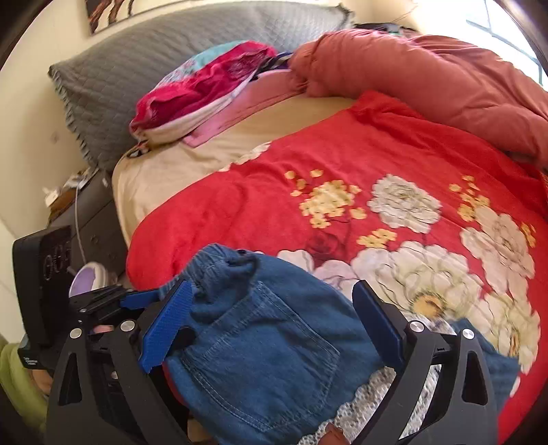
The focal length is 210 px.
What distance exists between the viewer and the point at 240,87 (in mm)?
655

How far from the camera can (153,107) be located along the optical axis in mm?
419

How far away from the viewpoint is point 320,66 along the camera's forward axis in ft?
1.799

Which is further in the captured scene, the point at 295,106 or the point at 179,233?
the point at 295,106

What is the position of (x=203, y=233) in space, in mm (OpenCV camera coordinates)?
(-95, 11, 283)

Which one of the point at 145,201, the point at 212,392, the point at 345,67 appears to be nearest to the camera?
the point at 212,392

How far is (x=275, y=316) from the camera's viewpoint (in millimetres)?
159

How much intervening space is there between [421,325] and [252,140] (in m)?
0.515

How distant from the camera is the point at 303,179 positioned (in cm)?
32.7

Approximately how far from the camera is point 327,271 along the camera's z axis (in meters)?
0.216

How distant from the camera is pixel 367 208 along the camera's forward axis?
0.881 ft

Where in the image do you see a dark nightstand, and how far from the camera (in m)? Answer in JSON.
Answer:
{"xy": [92, 223], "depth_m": 0.645}

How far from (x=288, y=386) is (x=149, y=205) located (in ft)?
1.273

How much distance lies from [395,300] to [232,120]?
66.5cm

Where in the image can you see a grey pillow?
(154, 62)

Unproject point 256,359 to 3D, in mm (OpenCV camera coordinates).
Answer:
(-13, 106, 142)

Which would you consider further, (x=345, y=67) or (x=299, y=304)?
(x=345, y=67)

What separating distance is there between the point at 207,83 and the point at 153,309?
704 mm

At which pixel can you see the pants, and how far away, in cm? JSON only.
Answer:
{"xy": [274, 342], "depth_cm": 15.3}

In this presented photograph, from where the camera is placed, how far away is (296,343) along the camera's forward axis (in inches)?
6.11
